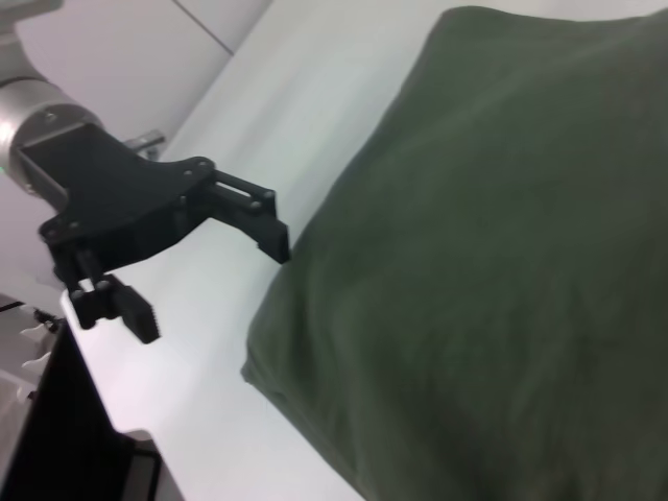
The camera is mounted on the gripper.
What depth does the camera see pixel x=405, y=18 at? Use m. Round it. Measured from the camera, pixel x=405, y=18 is 0.55 meters away.
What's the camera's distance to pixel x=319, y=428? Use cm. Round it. In this image, the depth of pixel x=319, y=428 is roughly 28 centimeters.
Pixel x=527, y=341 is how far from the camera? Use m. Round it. Relative to the camera, pixel x=527, y=341 sits at a depth of 0.22 meters.
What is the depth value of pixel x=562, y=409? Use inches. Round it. The camera is separated from pixel x=562, y=409 by 8 inches.
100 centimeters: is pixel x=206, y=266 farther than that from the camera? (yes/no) no
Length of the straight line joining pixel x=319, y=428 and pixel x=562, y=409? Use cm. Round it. In the real scene, pixel x=319, y=428 and pixel x=562, y=409 are separated by 12 centimeters, point to point.
